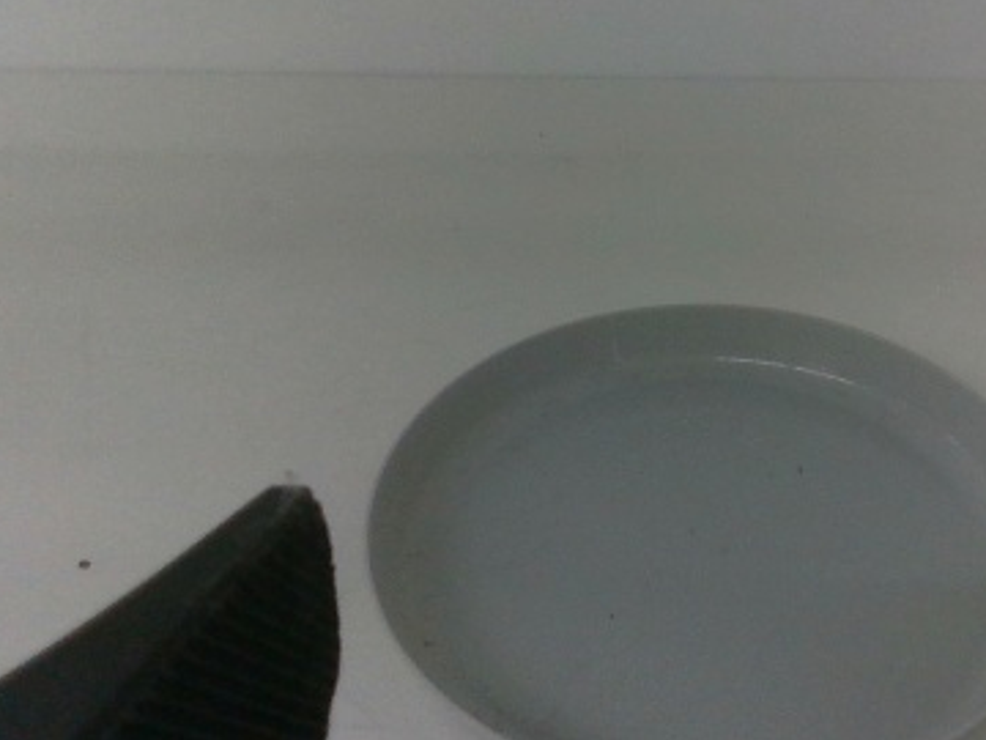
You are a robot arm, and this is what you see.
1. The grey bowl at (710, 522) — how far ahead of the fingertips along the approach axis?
20.6 cm
